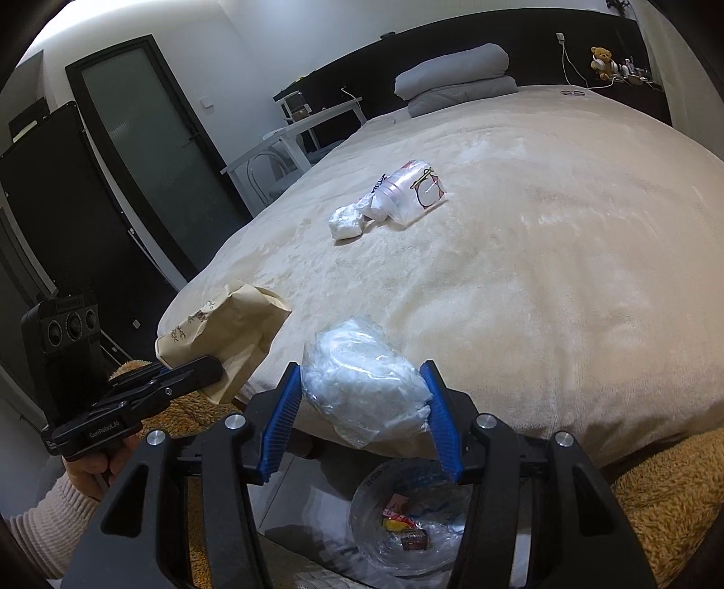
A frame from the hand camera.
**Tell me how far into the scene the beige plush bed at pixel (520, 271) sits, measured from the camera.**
235 mm

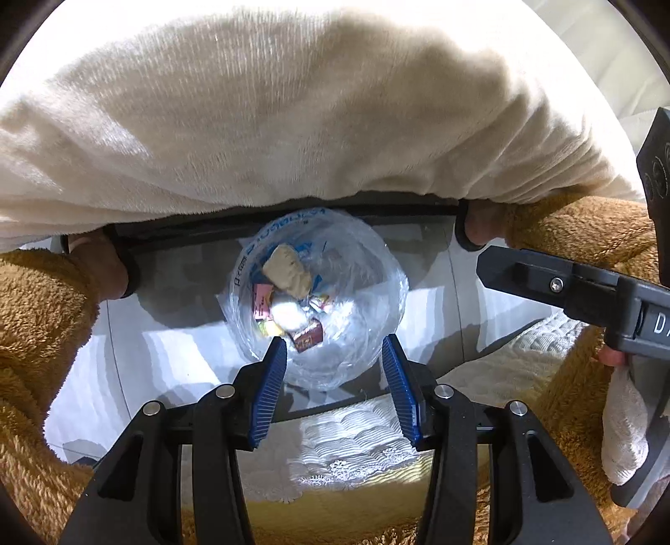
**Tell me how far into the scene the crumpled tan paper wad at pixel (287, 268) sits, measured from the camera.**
443 mm

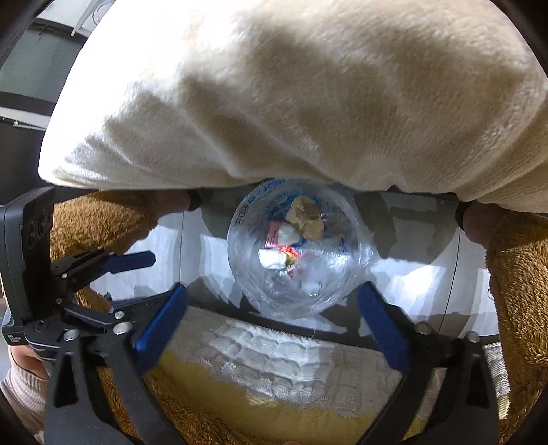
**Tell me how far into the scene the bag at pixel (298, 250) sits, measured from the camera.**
469 mm

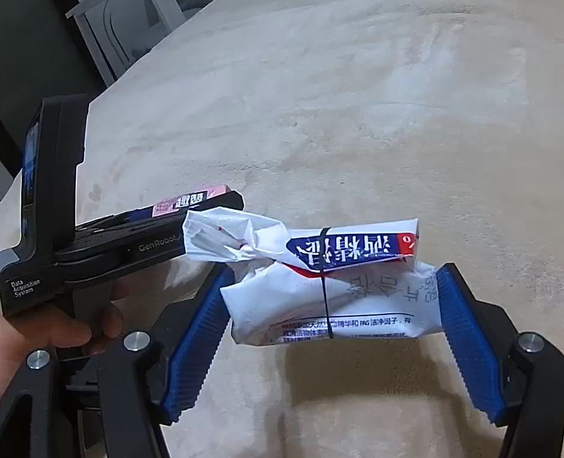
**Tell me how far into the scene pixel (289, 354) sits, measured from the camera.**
188 mm

